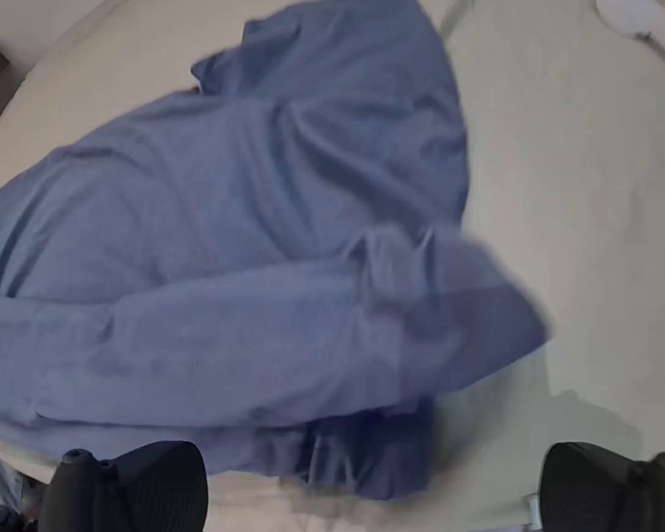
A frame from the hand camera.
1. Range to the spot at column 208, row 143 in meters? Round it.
approx. 0.25 meters
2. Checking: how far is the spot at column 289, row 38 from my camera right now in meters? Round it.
approx. 0.29 meters
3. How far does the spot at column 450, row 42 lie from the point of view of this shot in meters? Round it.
approx. 0.24 meters
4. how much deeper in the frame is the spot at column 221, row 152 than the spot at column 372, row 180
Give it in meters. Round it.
approx. 0.04 meters
